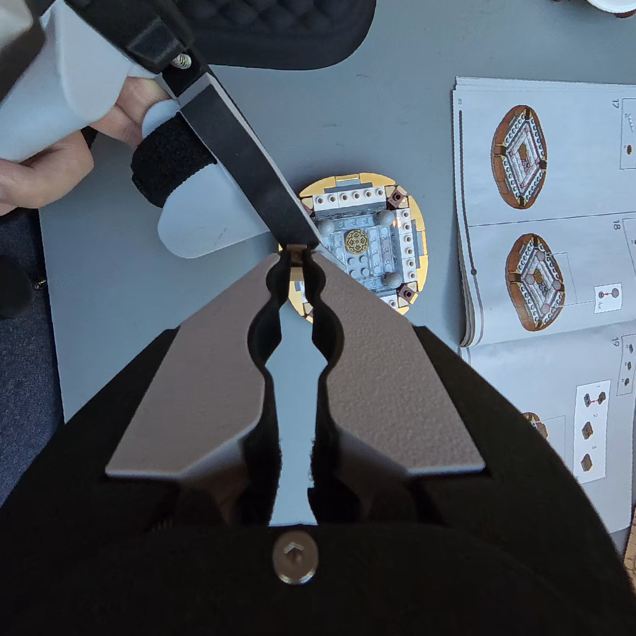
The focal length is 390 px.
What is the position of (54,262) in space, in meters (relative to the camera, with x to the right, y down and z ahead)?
(-0.149, -0.033, 0.211)

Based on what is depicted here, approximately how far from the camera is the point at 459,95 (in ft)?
0.861

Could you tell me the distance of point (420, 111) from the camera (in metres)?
0.257

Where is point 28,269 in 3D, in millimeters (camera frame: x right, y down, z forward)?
(-160, -28, 205)

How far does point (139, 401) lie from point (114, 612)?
0.120ft

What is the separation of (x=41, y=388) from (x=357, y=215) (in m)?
0.215

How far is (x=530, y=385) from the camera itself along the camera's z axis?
0.325 m

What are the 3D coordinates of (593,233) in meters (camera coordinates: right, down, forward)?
(0.218, -0.069, 0.312)

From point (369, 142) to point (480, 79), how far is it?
0.096 meters

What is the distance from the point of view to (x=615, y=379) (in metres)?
0.349

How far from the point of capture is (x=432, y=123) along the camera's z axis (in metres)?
0.261

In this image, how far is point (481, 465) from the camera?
0.224 ft

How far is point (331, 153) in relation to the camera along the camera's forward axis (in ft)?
0.805

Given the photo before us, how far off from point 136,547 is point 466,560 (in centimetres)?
4.3

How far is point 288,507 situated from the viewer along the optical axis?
0.928ft

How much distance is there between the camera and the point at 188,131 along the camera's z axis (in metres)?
0.140
